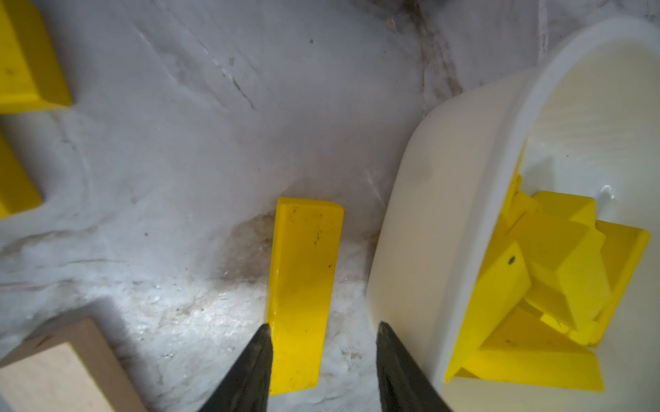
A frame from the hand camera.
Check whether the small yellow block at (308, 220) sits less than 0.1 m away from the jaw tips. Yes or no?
yes
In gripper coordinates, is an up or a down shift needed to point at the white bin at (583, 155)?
Go up.
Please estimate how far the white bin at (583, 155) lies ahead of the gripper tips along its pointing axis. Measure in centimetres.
Around 9.5 cm forward.
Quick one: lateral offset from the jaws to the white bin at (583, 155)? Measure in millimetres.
It's 176 mm to the right.
